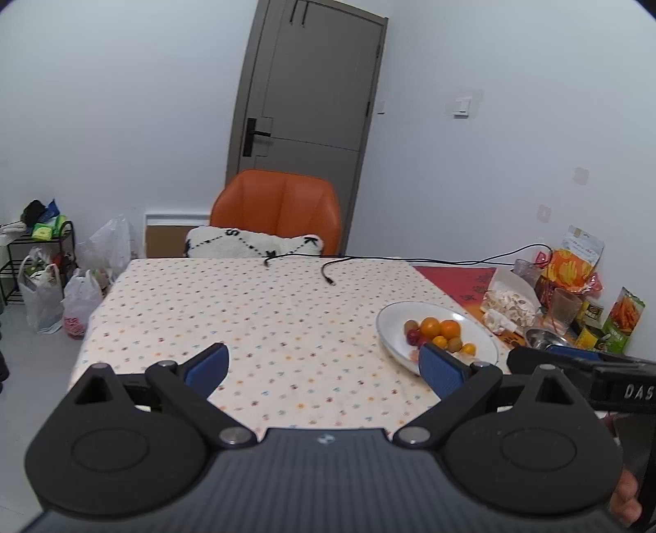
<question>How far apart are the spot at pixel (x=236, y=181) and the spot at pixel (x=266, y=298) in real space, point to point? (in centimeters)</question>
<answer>68.8 cm</answer>
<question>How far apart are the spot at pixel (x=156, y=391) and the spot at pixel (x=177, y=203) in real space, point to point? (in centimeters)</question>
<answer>184.6 cm</answer>
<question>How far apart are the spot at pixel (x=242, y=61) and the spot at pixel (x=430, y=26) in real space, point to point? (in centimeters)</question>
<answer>110.6 cm</answer>
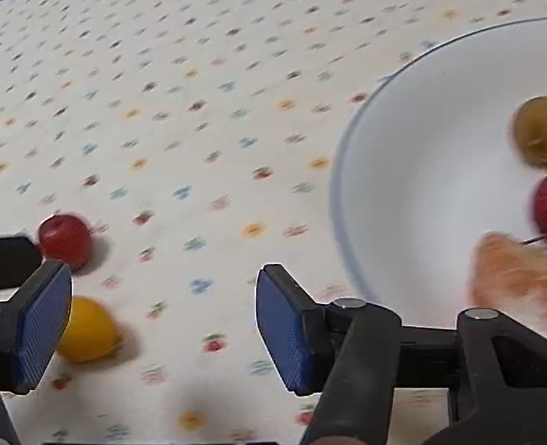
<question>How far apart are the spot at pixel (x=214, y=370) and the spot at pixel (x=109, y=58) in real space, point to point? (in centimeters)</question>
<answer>26.7 cm</answer>
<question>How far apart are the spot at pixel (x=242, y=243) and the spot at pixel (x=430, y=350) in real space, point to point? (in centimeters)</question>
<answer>15.5 cm</answer>
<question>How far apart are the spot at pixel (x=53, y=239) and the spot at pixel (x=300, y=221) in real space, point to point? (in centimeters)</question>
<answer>10.1 cm</answer>
